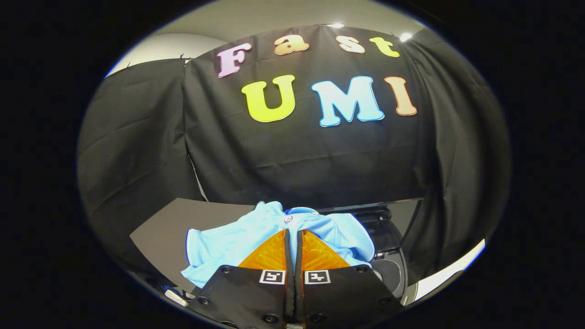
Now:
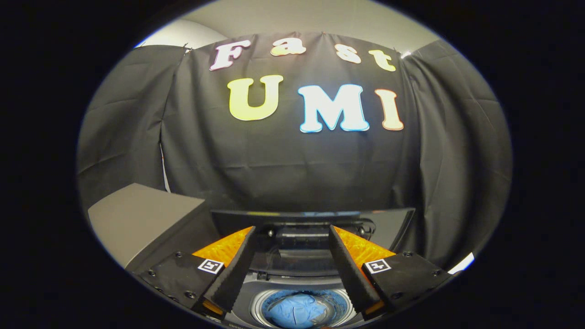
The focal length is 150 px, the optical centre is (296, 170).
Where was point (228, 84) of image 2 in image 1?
[242, 89]
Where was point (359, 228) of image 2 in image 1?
[378, 215]
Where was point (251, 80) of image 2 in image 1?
[264, 83]
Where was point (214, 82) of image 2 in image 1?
[227, 88]
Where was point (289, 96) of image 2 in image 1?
[304, 93]
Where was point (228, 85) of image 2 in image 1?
[242, 90]
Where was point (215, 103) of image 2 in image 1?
[234, 110]
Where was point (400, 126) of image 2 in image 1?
[413, 110]
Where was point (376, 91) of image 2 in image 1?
[386, 79]
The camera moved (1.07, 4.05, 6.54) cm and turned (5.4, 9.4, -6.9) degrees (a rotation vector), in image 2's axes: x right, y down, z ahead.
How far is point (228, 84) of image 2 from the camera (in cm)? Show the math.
Same point in image 1: (242, 89)
Lens distortion: too large to triangulate
Estimated depth ≈ 68.1 cm
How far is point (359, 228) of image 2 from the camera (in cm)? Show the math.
Same point in image 1: (378, 215)
Lens distortion: too large to triangulate
Estimated depth ≈ 20.4 cm
